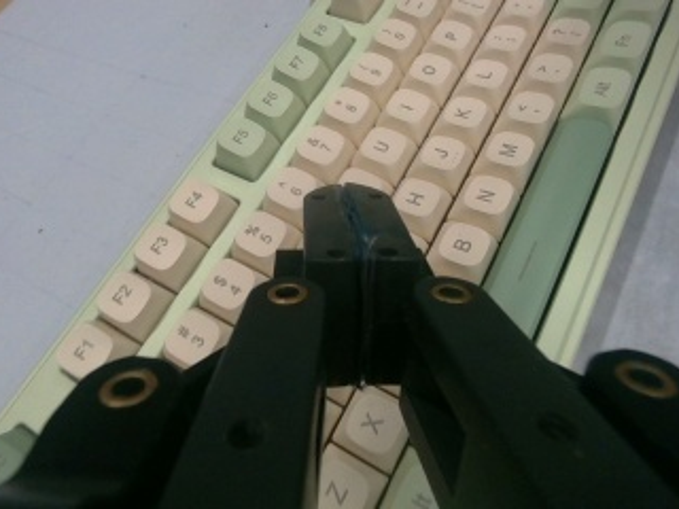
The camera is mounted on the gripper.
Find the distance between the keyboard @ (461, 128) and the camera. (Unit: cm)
15.7 cm
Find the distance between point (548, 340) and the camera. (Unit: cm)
12.9 cm
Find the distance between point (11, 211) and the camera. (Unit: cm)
21.7 cm
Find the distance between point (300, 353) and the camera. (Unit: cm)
6.4 cm
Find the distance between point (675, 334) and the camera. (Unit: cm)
14.5 cm
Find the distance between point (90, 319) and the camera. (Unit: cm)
14.0 cm
